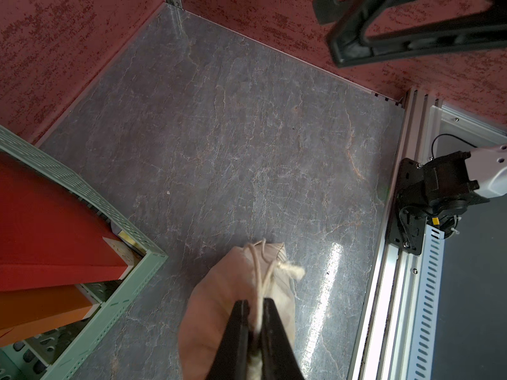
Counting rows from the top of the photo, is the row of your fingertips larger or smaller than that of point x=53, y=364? smaller
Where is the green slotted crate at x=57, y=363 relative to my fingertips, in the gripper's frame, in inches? left by 9.4, down by 8.1 and forward by 3.1
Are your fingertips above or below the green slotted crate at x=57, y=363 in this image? above
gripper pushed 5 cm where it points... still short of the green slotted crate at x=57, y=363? yes
